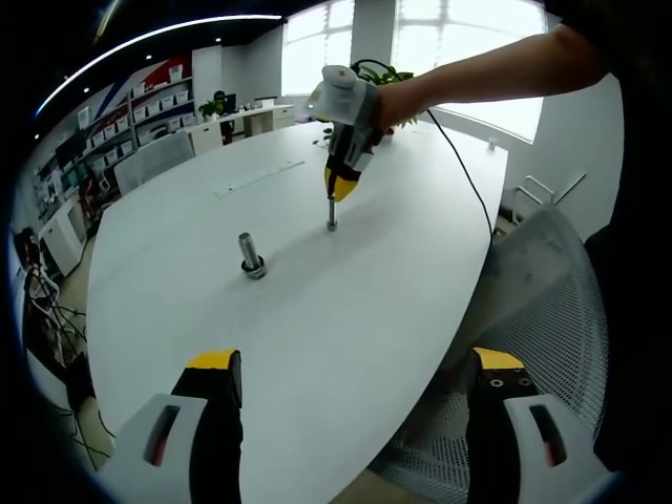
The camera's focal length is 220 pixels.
sensor-to-surface at (331, 444) distance: 151 millimetres.
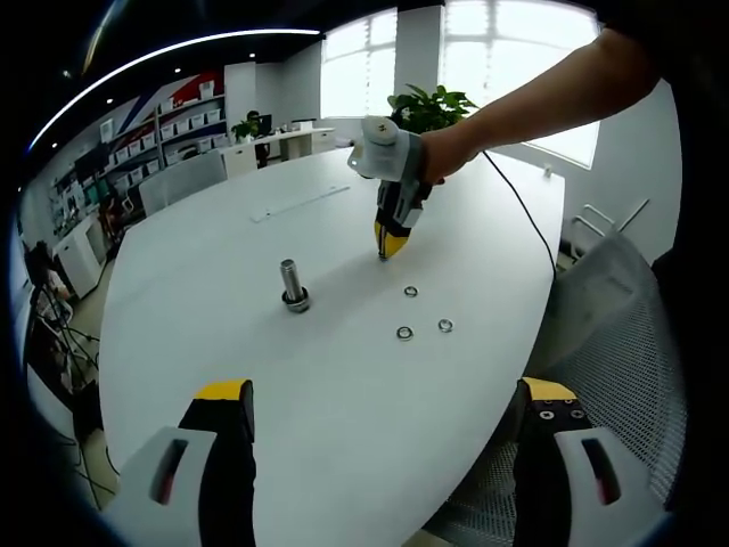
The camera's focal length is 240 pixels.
sensor-to-surface at (318, 130) distance: 2576 millimetres.
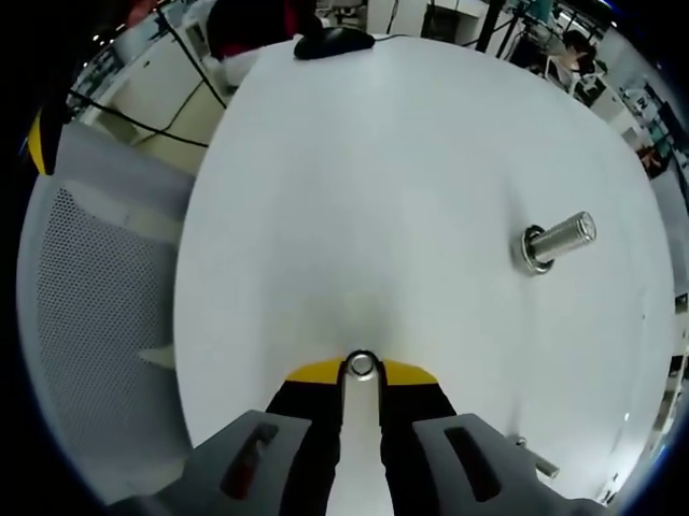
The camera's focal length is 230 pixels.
sensor-to-surface at (198, 321) distance: 131 millimetres.
